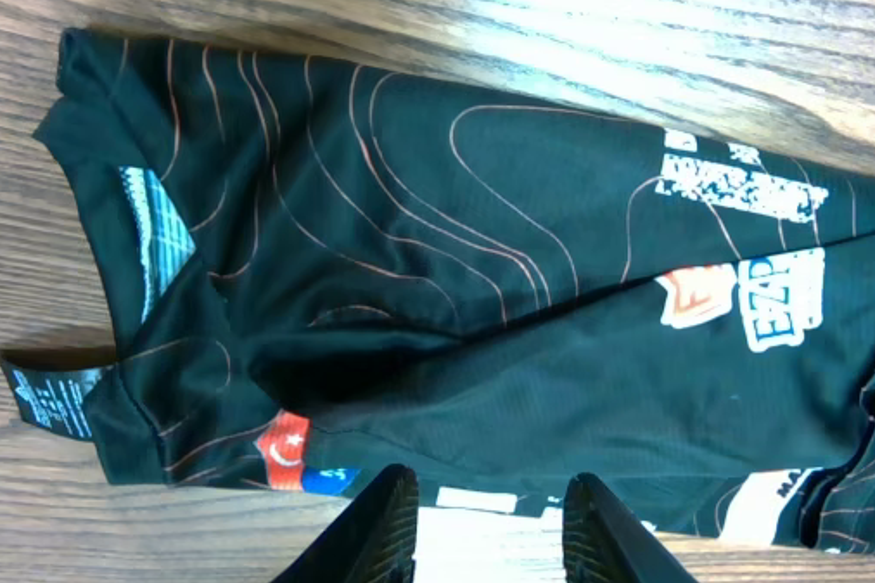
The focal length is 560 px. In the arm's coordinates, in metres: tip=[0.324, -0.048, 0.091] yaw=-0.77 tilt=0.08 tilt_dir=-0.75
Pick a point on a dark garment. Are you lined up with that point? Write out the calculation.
Dark garment: at (391, 243)
Going straight down, the gripper lands at: (468, 281)
Offset right in the image: about -0.022 m
Offset up in the image: about 0.014 m
Image right, in the arm's axes = (cos(yaw), sin(yaw)) = (cos(-0.77), sin(-0.77)) = (0.718, -0.696)
Image up, in the arm's axes = (-sin(yaw), cos(yaw)) = (0.696, 0.718)
Move = offset right * image right + offset up * image up = -0.022 * (0.718, -0.696) + 0.014 * (0.696, 0.718) = (-0.006, 0.025) m
New position = tip + move = (0.324, -0.048) + (-0.006, 0.025) = (0.318, -0.023) m
Distance to move = sqrt((-0.006)^2 + 0.025^2) = 0.026 m
Lined up (within 0.02 m)? 0.026 >= 0.02, so no
